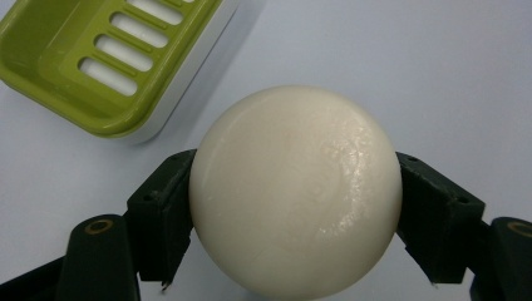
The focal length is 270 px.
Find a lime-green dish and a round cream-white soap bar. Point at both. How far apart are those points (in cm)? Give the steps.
Lime-green dish: pixel (94, 53), depth ~ 16.7 cm
Round cream-white soap bar: pixel (296, 191), depth ~ 7.4 cm
Difference across the image ~ 13.5 cm
Depth difference = 16.7 - 7.4 = 9.3 cm
Distance = sqrt(difference across the image**2 + depth difference**2) = sqrt(13.5**2 + 9.3**2) = 16.4 cm
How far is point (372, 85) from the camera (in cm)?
17.2
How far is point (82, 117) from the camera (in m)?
0.134
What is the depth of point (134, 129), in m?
0.135
